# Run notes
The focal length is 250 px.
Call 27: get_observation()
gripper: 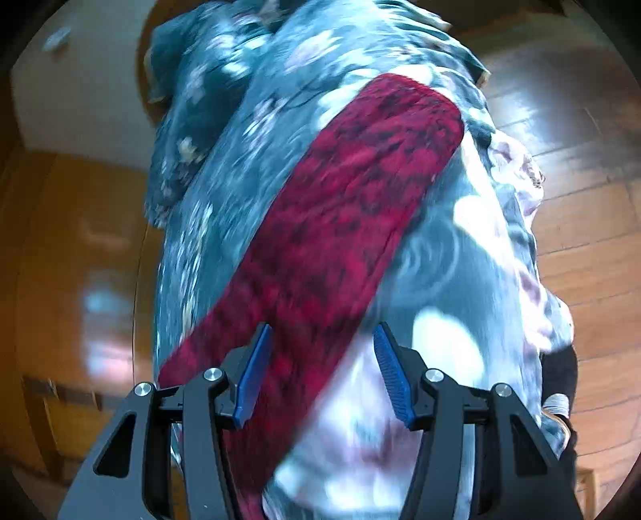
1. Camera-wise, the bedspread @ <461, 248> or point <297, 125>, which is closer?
the bedspread @ <461, 248>
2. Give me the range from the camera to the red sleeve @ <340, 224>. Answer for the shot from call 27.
6.6in
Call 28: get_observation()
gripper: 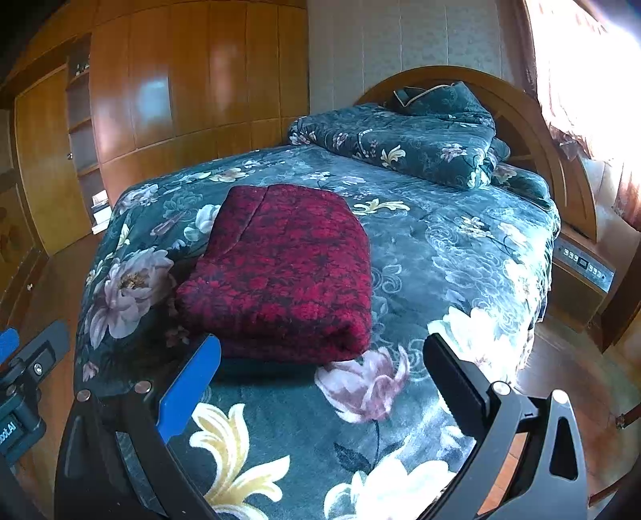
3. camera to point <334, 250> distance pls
10.8in
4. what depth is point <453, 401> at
2.9in
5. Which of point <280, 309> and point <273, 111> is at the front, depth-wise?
point <280, 309>
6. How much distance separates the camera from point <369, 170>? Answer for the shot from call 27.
6.4in
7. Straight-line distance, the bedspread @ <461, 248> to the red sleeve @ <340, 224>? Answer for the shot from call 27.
3.3in
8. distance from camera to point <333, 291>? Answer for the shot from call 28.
9.5in
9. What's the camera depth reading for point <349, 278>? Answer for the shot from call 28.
10.1in
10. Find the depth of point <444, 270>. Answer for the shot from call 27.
5.5in
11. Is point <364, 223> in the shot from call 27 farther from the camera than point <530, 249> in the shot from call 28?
nope
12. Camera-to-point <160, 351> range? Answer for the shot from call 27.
30.7in
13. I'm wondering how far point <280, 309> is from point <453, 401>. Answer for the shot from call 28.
6.4in
